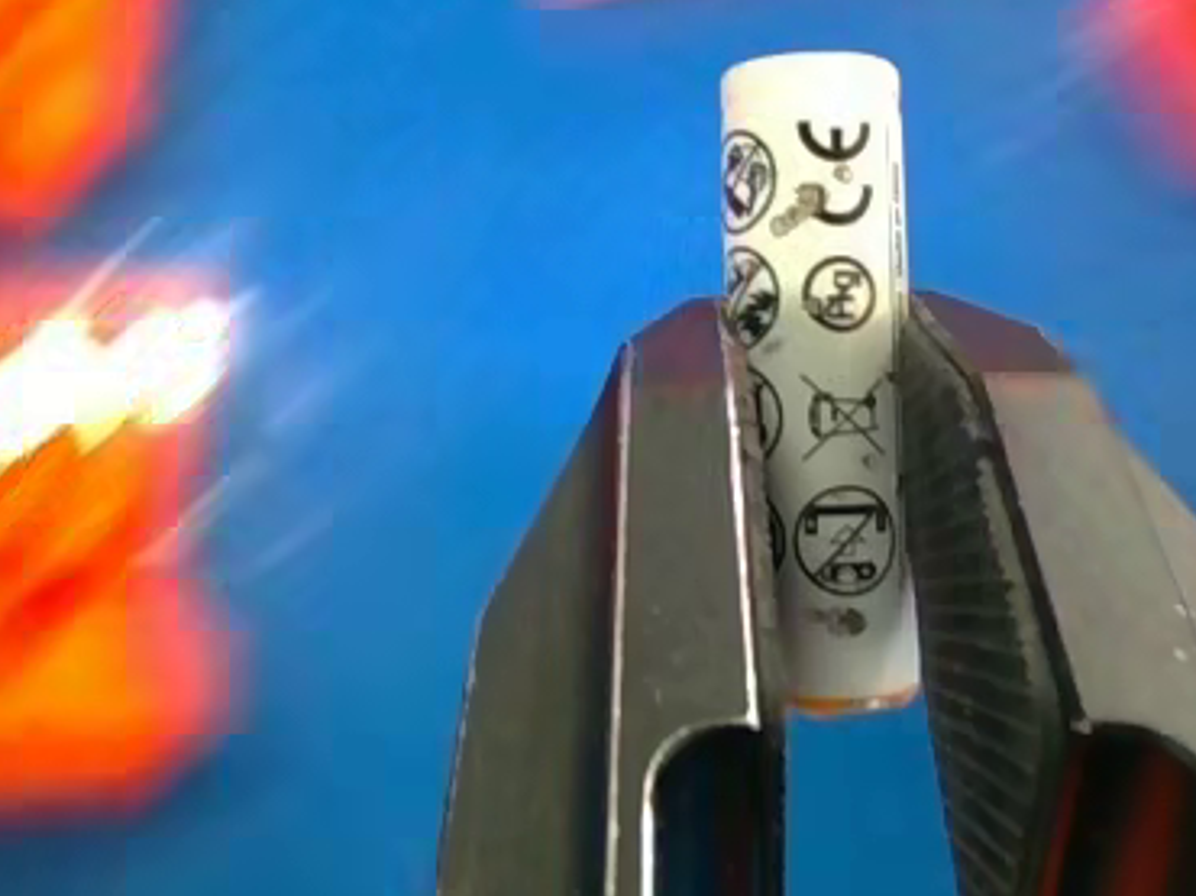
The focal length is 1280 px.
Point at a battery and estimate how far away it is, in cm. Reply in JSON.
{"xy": [812, 363], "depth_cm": 9.1}
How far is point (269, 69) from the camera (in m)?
0.152
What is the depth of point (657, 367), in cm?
8.2
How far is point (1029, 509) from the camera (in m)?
0.067
